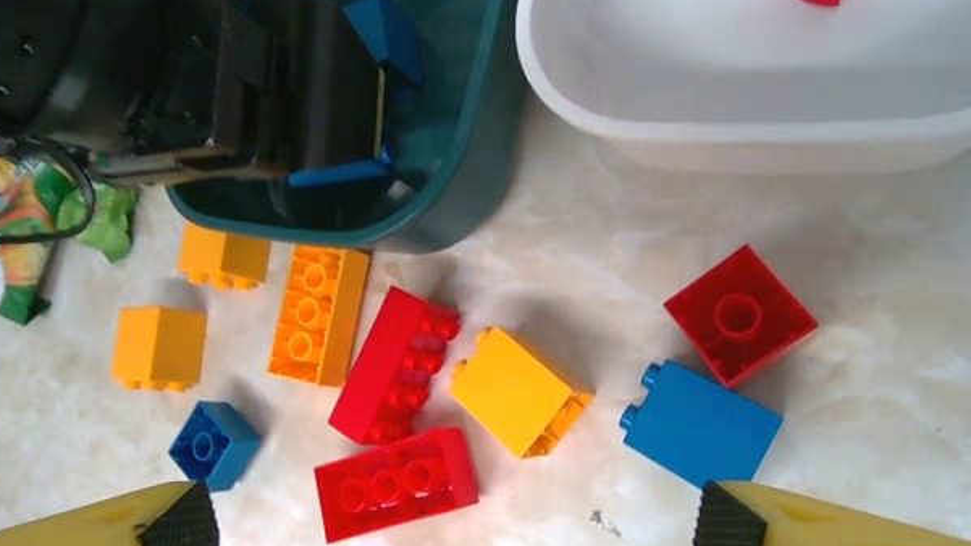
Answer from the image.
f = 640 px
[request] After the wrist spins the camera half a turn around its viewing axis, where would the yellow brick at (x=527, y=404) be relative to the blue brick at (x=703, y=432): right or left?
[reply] Right
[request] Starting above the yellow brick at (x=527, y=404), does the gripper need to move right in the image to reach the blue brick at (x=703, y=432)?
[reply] Yes
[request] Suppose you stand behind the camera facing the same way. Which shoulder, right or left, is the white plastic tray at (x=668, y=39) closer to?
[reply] Right
